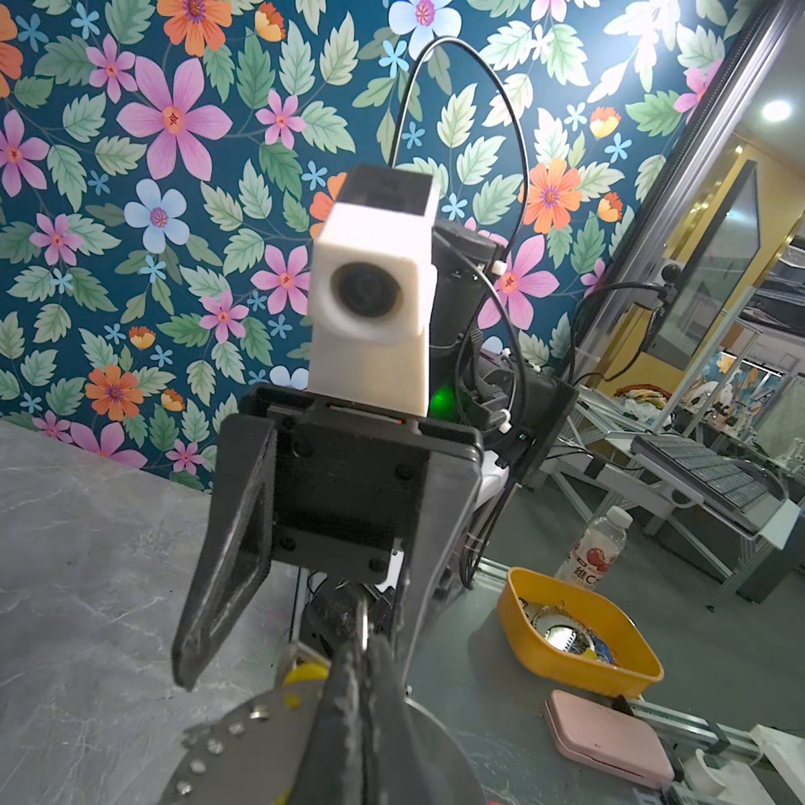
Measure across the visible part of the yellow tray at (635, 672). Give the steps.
Physical size ≈ 25.4 cm
Edge pixels: (497, 610), (661, 665)
Apparent size = √((661 − 497)² + (665 − 610)²) = 173 px
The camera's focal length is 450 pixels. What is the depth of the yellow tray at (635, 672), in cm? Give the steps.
Distance from the camera = focal length × physical size ÷ apparent size = 450 × 25.4 ÷ 173 = 66.1 cm
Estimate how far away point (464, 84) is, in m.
0.573
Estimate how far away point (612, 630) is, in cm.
77.0
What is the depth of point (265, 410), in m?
0.189
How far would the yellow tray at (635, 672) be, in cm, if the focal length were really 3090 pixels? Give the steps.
Distance from the camera = focal length × physical size ÷ apparent size = 3090 × 25.4 ÷ 173 = 453.7 cm
